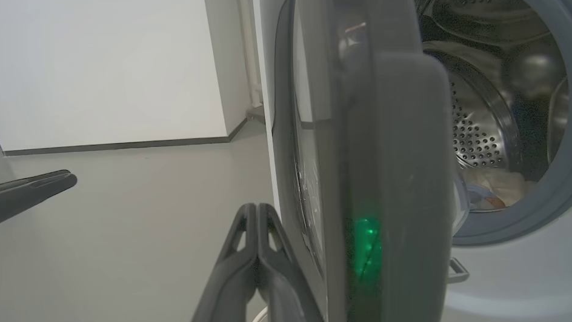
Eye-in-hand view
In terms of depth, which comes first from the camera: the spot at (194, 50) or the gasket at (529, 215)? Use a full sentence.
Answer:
Comparing the spot at (194, 50) with the gasket at (529, 215), the nearer to the camera is the gasket at (529, 215).
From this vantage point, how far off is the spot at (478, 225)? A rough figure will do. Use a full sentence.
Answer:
The distance from the camera to the spot at (478, 225) is 37 cm.
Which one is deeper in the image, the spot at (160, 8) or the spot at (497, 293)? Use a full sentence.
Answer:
Given the spot at (497, 293) and the spot at (160, 8), the farther one from the lens is the spot at (160, 8).
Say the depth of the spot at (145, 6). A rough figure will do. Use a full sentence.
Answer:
The estimated depth of the spot at (145, 6) from the camera is 173 cm.
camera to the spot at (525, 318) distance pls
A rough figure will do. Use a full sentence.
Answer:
The camera is separated from the spot at (525, 318) by 33 cm.
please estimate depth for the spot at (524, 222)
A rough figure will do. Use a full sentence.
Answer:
The distance between the lens and the spot at (524, 222) is 32 cm.
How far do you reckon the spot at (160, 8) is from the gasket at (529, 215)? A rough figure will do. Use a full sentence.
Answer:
The straight-line distance between the spot at (160, 8) and the gasket at (529, 215) is 196 cm.
